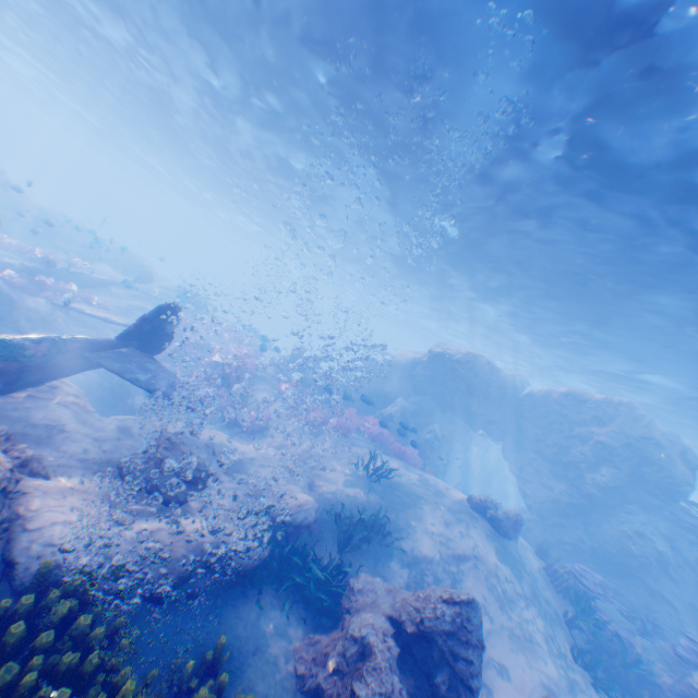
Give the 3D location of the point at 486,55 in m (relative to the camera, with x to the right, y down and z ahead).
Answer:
(3.33, -7.09, 8.42)

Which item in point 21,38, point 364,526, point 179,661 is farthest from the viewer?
point 21,38

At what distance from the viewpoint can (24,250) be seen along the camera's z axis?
67.5ft

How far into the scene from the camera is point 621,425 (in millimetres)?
16719

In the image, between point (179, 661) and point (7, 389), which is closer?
point (179, 661)

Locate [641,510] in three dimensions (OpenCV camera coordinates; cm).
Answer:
(1312, 726, 1564)

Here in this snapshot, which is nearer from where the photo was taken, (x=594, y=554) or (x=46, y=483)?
(x=46, y=483)

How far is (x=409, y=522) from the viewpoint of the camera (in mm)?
10766

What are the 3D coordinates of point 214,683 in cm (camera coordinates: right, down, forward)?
(-184, 457, 477)

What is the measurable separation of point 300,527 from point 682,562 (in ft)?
54.8

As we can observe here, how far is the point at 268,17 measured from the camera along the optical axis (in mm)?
11094

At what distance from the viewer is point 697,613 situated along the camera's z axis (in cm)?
1394

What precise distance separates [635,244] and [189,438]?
1487 centimetres

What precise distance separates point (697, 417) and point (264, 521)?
90.3 ft

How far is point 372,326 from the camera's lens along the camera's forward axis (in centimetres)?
7188

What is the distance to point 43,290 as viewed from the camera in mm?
17016

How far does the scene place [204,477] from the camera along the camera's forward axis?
719 cm

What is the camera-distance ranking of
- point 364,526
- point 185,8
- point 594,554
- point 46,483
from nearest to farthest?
point 46,483 → point 364,526 → point 185,8 → point 594,554

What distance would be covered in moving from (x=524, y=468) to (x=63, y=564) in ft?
69.6

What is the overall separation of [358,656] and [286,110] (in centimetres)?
1851

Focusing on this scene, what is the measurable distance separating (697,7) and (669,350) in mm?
15186

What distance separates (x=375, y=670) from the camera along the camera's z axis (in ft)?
16.1

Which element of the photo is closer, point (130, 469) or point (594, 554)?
point (130, 469)
